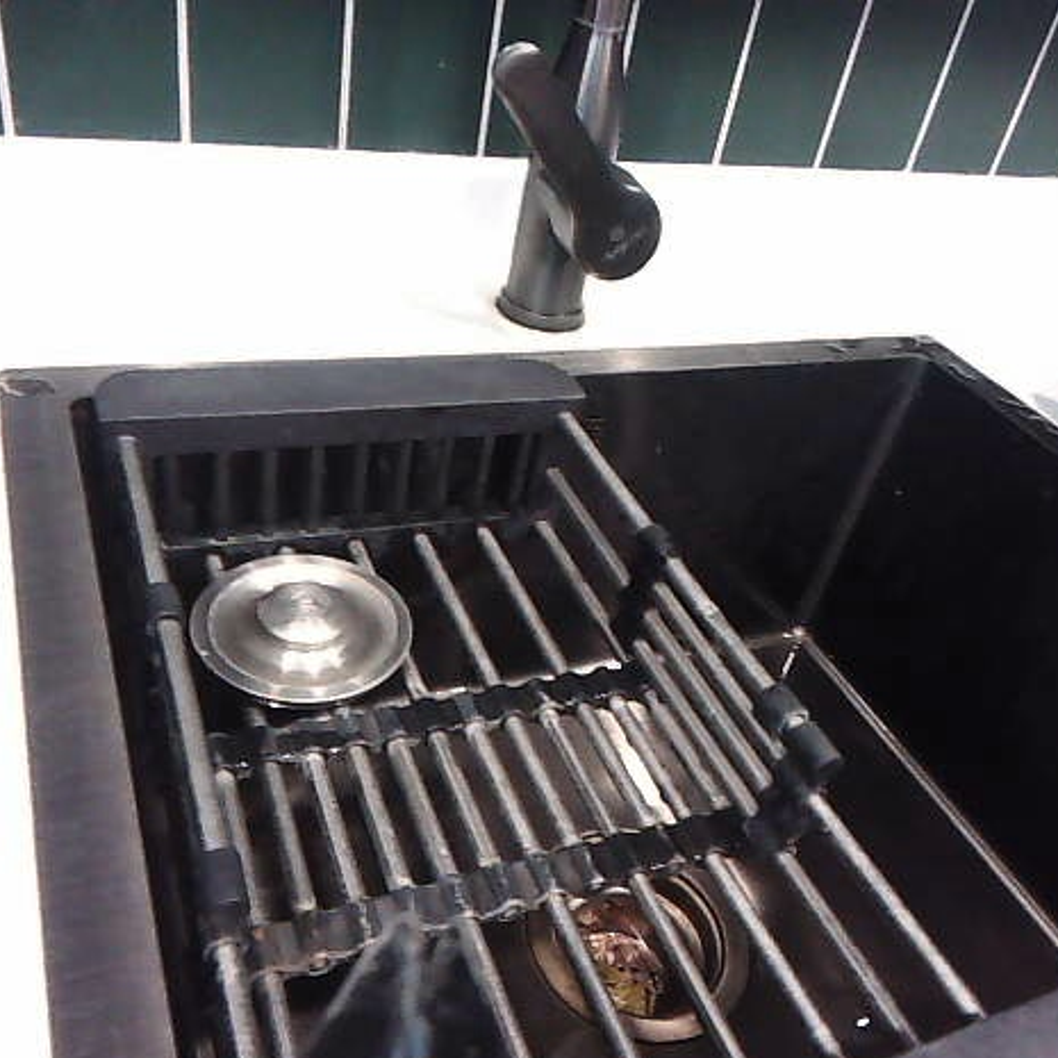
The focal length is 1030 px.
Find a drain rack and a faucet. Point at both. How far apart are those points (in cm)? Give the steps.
Drain rack: at (663, 751), depth ≈ 42.2 cm
Faucet: at (588, 217), depth ≈ 44.9 cm
Difference in the image plane ≈ 22.9 cm
Depth difference = 44.9 - 42.2 = 2.7 cm
Total distance = √(difference in the image plane² + depth difference²) = √(22.9² + 2.7²) = 23.1 cm
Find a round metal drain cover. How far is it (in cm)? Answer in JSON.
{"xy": [294, 626], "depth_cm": 40.4}
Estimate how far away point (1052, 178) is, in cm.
74.5
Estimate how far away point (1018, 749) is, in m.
0.558
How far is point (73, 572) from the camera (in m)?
0.331
